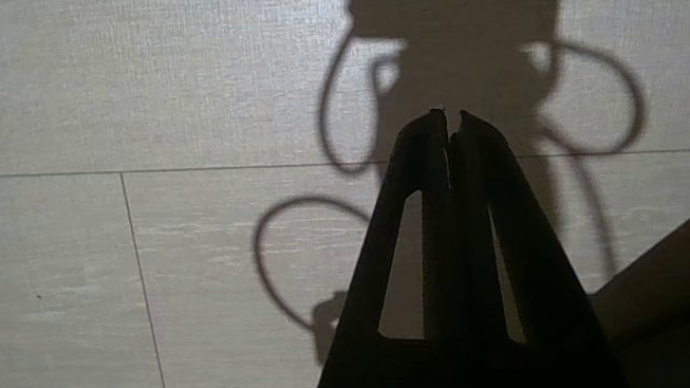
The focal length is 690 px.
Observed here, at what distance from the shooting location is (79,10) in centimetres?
44.9

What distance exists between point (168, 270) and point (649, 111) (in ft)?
1.182

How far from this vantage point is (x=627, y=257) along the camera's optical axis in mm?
491

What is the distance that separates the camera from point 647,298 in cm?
50.3

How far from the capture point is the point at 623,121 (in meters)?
0.450

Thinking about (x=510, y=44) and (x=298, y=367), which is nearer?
(x=510, y=44)

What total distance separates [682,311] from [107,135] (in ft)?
1.431

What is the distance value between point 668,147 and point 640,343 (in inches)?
6.04

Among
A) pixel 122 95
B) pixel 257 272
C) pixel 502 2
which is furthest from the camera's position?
pixel 257 272

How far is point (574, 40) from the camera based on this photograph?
43.1 centimetres

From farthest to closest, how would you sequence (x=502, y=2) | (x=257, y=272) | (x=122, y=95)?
(x=257, y=272) > (x=122, y=95) > (x=502, y=2)

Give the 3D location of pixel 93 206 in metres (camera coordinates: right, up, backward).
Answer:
(-0.180, -0.009, -0.506)

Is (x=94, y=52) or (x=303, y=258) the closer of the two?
(x=94, y=52)

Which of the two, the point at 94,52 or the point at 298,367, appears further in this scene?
the point at 298,367

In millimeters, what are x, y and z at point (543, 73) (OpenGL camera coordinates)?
(131, 79, -442)

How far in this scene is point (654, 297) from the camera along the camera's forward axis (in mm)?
503

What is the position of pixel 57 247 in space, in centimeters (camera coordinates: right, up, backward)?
(-21.1, -3.9, -52.2)

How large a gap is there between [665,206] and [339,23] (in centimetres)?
26.1

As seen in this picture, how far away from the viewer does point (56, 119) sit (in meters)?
0.481

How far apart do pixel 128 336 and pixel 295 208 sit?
176 mm

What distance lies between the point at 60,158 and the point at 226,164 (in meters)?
0.117

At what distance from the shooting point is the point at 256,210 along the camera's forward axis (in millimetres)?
497

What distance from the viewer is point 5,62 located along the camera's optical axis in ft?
1.532
